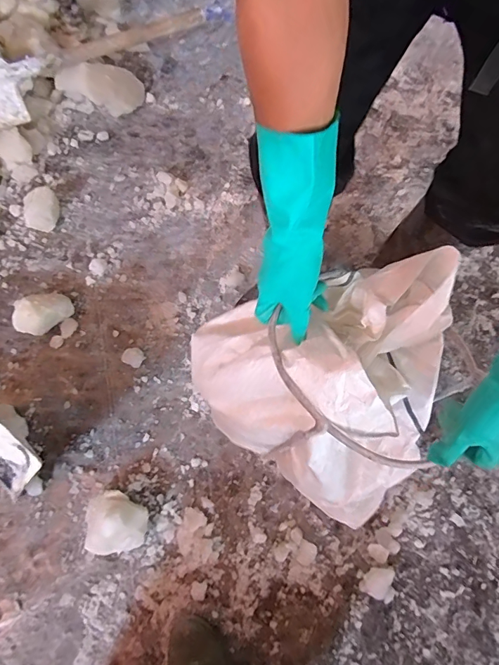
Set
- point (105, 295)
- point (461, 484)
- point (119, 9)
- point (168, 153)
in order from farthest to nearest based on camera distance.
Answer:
point (119, 9) → point (168, 153) → point (105, 295) → point (461, 484)

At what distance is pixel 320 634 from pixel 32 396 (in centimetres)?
75.0

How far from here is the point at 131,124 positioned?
1185 millimetres

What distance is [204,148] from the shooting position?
1157 millimetres

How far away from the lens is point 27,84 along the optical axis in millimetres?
1078

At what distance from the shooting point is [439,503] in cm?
84.8

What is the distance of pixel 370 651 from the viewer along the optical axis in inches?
29.94

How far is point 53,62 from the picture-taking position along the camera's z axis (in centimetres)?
104.9

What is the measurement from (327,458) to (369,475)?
0.107m

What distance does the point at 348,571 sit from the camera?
80.3cm

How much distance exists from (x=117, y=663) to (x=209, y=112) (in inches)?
52.28

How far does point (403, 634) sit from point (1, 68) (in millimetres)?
1547

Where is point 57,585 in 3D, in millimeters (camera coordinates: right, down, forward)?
(-362, 476, 782)

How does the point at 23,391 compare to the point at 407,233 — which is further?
the point at 23,391

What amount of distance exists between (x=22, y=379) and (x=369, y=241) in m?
0.884

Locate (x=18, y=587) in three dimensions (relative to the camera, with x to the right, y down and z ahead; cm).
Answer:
(-43.4, 47.9, 77.9)

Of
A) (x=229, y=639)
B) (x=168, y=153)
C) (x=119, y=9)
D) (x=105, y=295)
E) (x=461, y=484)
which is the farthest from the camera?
(x=119, y=9)

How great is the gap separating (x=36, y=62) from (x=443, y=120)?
44.15 inches

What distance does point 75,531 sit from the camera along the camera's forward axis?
81.9 centimetres

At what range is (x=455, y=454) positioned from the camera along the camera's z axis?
469 millimetres

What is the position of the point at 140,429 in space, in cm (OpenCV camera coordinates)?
(-23.3, 20.7, 89.0)

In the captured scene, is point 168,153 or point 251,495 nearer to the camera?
point 251,495
